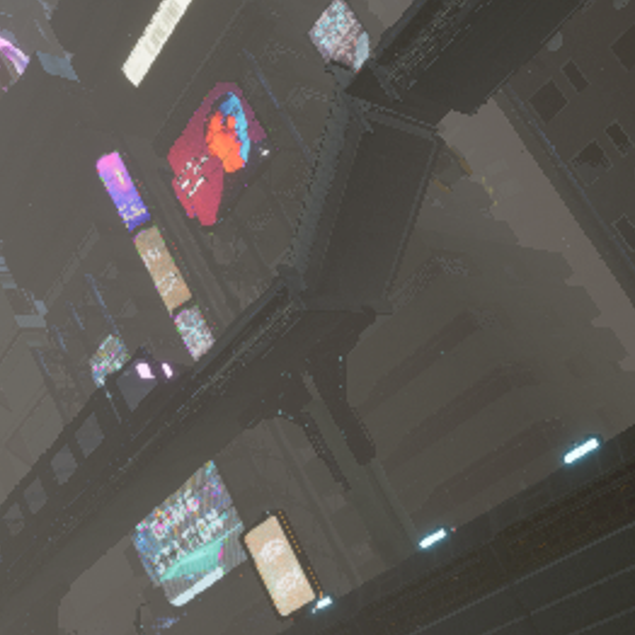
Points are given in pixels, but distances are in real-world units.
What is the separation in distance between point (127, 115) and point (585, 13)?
2784cm

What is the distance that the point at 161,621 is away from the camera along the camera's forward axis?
5413 cm

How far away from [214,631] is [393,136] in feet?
102

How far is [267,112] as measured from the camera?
39.7 metres

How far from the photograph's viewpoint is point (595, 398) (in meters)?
38.6

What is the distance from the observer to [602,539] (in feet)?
64.9

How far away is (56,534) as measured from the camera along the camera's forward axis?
120ft

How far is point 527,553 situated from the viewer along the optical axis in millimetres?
21679

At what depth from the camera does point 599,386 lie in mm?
40090

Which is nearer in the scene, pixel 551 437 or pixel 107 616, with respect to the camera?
pixel 551 437

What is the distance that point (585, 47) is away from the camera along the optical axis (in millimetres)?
31468

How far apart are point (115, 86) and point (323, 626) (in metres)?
35.6

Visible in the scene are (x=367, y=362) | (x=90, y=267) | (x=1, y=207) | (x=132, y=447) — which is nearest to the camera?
(x=132, y=447)

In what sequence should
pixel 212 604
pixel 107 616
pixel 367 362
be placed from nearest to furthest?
pixel 367 362 < pixel 212 604 < pixel 107 616

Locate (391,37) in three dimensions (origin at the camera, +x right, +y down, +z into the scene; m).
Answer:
(2.13, -7.95, 25.02)

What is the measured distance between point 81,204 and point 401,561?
35320 mm

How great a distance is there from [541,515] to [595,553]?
6.35ft

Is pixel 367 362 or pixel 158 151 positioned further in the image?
pixel 158 151

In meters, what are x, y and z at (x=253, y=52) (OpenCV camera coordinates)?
(-3.42, -13.15, 43.26)

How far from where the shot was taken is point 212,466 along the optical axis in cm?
4371

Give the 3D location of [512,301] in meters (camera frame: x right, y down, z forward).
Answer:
(9.43, -0.44, 38.88)

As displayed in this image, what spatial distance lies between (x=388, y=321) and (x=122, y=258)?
2284 cm

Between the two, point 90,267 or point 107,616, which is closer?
point 90,267
